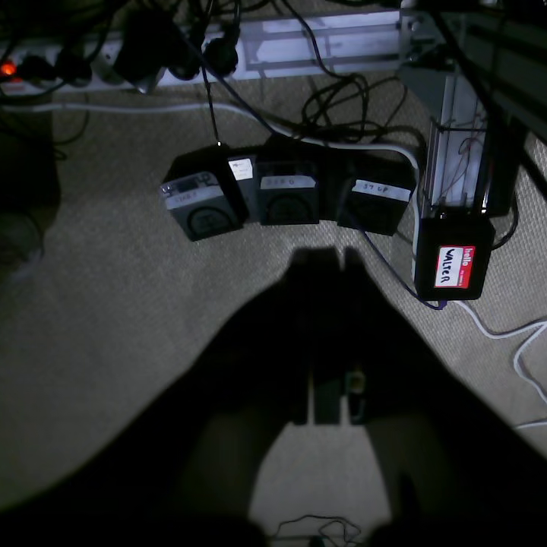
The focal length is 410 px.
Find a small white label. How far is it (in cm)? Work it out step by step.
Position in the image: (365, 187)
Opposite edges: (354, 184), (409, 196)
Apparent size = √((409 − 354)² + (196 − 184)²) = 56 px
Actual size ≈ 8.1 cm
Depth = focal length × actual size ÷ apparent size = 410 × 8.1 ÷ 56 = 59.3 cm
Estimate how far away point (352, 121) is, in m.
0.56
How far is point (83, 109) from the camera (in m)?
0.56
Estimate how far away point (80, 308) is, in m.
0.77
